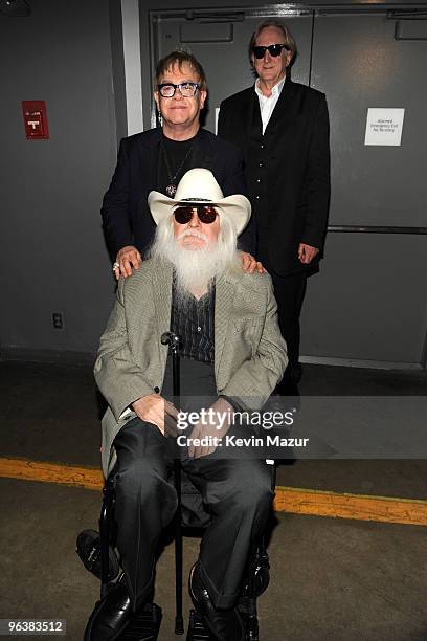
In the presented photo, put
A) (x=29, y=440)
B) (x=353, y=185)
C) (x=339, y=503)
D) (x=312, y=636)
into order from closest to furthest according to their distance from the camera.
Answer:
(x=312, y=636)
(x=339, y=503)
(x=29, y=440)
(x=353, y=185)

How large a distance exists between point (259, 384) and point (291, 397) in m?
1.61

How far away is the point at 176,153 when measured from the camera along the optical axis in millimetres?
2625

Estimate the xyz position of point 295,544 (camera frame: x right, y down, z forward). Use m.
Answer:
(0.41, 1.12, 2.46)

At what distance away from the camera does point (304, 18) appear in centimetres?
350

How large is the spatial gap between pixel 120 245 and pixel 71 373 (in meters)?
1.97

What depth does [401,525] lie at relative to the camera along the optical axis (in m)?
2.57

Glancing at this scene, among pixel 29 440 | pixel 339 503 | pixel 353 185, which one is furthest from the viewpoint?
pixel 353 185

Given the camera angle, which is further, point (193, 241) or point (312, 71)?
point (312, 71)

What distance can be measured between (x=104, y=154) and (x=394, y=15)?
90.7 inches

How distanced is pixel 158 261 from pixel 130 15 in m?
2.40

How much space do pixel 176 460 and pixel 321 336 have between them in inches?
106

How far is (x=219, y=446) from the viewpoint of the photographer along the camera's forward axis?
1.97 m

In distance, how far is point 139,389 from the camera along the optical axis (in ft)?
6.70

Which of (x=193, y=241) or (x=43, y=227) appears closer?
(x=193, y=241)

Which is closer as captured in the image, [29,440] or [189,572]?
[189,572]

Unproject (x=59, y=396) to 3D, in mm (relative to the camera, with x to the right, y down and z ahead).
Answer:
(-1202, 591, 3838)

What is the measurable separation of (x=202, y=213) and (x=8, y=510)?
6.20ft

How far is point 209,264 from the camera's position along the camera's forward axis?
87.0 inches

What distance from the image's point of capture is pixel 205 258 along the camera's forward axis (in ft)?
7.21

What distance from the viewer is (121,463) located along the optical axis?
6.23 feet

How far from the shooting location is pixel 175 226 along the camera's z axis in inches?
86.9

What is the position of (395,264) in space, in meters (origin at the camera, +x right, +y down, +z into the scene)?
(1.47, -0.45, 4.00)
